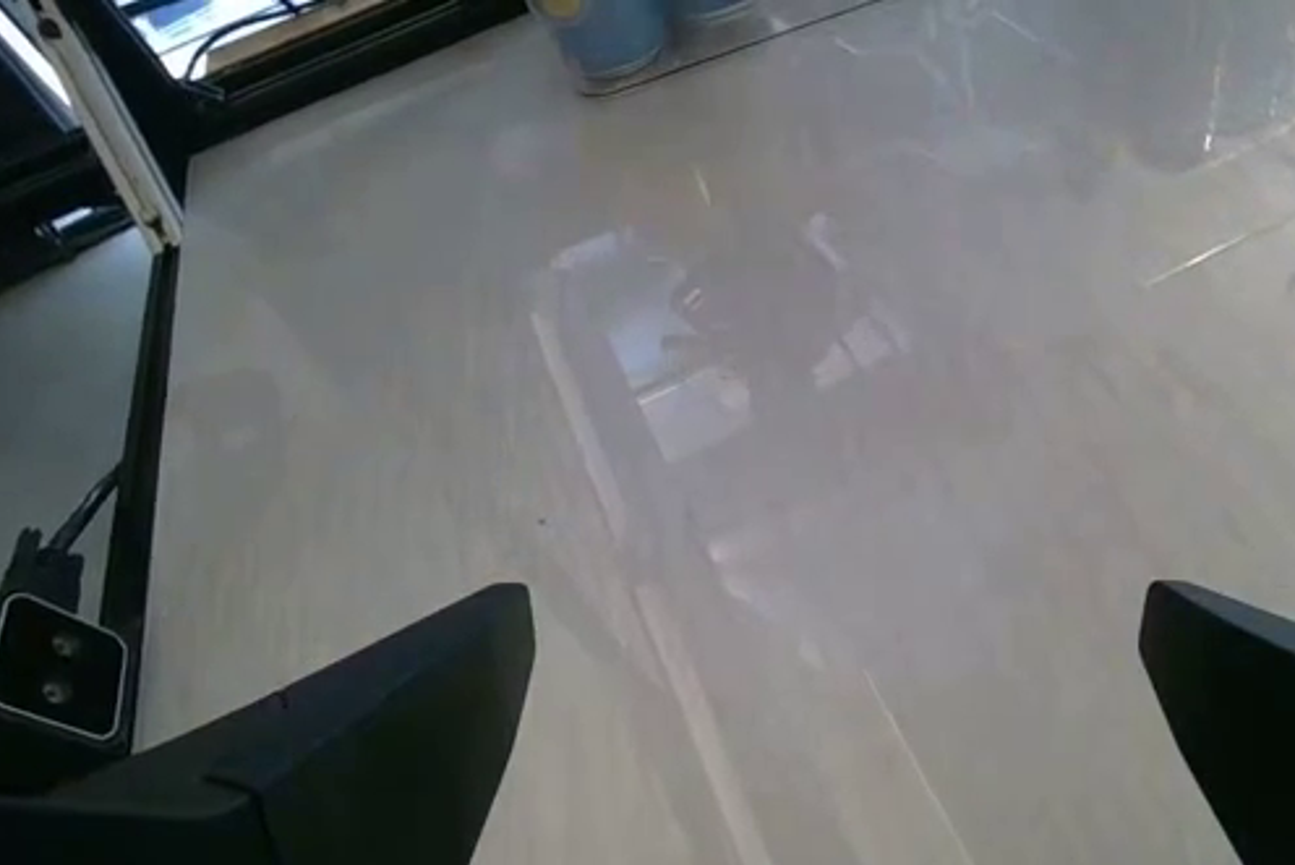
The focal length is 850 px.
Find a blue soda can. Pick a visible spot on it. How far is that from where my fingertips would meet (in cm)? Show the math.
Where the fingertips would meet: pixel (849, 617), depth ≈ 10.9 cm
Blue soda can: pixel (627, 40), depth ≈ 46.3 cm
Ahead = object depth − fingertip depth = 46.3 − 10.9 = 35.4 cm
Right of the fingertips ≈ -8.7 cm
Down from the fingertips ≈ -25.5 cm
Total distance = √(ahead² + right² + down²) = √(35.4² + (-8.7)² + (-25.5)²) = 44.5 cm
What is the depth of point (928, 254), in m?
0.34
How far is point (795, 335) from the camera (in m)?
0.33
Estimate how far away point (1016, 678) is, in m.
0.23
